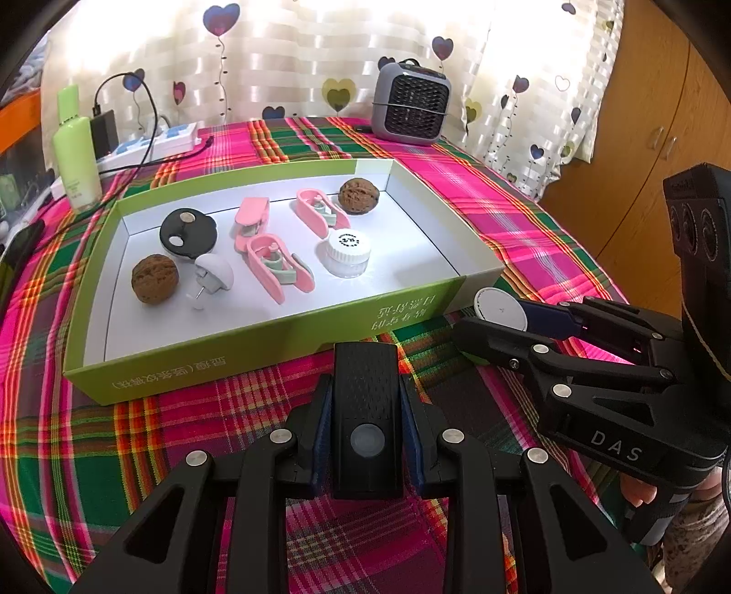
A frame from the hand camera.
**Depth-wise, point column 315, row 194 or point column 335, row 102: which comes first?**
point column 315, row 194

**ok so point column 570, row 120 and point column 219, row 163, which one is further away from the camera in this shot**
point column 570, row 120

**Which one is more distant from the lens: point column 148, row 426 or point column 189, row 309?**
point column 189, row 309

